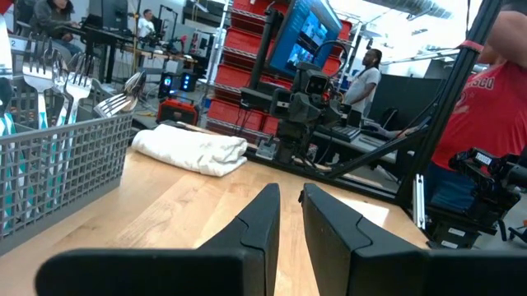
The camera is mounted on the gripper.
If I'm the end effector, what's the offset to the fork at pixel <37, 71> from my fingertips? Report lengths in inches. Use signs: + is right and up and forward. -11.8, +1.4, +9.9
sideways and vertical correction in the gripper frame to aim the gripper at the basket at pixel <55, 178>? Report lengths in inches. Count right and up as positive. -10.0, -3.1
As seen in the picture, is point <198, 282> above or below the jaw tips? below
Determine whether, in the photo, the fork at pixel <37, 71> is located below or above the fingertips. above
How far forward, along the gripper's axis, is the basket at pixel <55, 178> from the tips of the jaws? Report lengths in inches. 7.0
